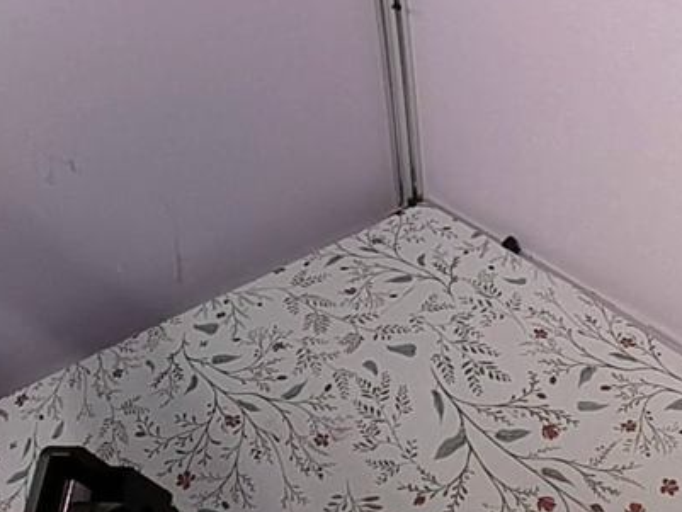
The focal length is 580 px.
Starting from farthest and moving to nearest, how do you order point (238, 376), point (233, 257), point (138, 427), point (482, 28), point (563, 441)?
point (233, 257), point (482, 28), point (238, 376), point (138, 427), point (563, 441)

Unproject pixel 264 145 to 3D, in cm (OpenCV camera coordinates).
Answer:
(-9.6, -14.0, 72.0)

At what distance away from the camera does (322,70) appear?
2.358ft

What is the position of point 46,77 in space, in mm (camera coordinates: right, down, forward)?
(-308, -192, 539)

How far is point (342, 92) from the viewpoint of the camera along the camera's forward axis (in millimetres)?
748

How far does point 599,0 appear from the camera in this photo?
473mm

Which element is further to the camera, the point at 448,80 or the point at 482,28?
the point at 448,80

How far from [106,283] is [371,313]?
1.070 feet

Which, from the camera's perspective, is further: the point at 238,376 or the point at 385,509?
the point at 238,376

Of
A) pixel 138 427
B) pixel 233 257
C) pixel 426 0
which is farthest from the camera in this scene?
pixel 233 257

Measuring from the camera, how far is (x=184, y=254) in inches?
28.33

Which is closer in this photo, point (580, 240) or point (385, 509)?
point (385, 509)

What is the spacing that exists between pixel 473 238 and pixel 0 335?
0.605 meters

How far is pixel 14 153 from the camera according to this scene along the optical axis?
55.2 centimetres

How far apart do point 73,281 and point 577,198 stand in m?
0.591

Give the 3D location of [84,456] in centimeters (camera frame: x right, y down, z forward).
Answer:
(-7.5, 5.8, 15.0)

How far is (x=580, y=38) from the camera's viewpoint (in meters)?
0.511

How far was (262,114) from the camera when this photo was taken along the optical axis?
2.299 feet

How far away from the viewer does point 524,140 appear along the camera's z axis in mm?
636

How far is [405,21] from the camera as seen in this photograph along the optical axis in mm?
720

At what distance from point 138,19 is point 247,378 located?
401mm

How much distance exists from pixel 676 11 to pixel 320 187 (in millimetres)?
509

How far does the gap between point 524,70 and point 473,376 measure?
13.02 inches
